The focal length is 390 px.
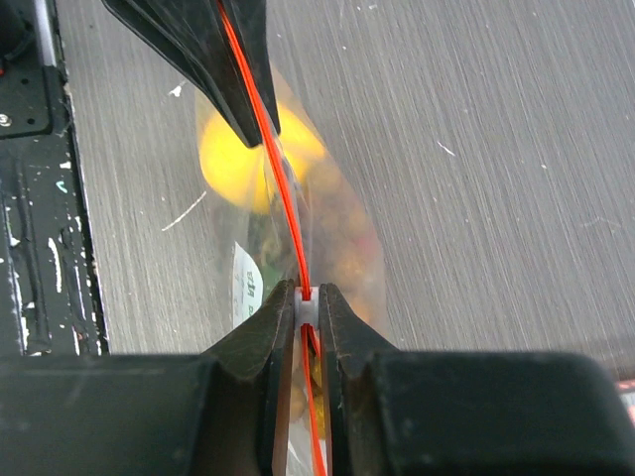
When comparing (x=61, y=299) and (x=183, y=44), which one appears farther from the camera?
(x=61, y=299)

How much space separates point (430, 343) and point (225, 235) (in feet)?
0.755

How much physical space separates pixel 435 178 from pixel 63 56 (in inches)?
15.62

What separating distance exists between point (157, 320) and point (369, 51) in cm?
36.2

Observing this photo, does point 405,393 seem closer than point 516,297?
Yes

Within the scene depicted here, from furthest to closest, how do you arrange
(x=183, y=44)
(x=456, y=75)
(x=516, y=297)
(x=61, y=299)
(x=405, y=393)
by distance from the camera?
(x=456, y=75) → (x=516, y=297) → (x=61, y=299) → (x=183, y=44) → (x=405, y=393)

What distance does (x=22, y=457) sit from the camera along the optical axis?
29mm

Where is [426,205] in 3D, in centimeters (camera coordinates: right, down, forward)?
(12.2, -3.9, 41.6)

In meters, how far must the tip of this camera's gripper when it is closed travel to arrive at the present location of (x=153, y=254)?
0.258

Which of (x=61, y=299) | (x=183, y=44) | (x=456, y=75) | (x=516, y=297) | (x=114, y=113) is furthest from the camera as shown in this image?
(x=456, y=75)

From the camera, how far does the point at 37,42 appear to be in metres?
0.372

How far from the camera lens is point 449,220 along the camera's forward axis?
418 mm

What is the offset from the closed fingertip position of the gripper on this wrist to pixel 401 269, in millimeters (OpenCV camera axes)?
(94, 10, 251)

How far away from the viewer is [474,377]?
3.3 cm

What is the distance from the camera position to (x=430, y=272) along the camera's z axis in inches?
15.94

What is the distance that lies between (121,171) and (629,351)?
57.0 cm

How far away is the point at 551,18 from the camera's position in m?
0.488

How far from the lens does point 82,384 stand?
33mm

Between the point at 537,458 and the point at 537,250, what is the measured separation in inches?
18.27

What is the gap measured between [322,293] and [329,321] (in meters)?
0.028

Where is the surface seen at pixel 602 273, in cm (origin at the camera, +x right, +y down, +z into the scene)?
(33.1, 3.5, 44.0)

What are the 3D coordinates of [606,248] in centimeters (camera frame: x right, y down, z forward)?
(34.1, 0.7, 44.6)

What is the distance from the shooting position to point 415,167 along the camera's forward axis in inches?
16.59

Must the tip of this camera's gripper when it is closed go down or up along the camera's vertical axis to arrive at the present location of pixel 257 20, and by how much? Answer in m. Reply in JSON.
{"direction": "up", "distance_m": 0.087}

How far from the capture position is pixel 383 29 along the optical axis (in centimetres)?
44.3

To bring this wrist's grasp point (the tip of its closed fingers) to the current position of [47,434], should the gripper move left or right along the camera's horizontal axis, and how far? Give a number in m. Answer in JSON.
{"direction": "left", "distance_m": 0.019}
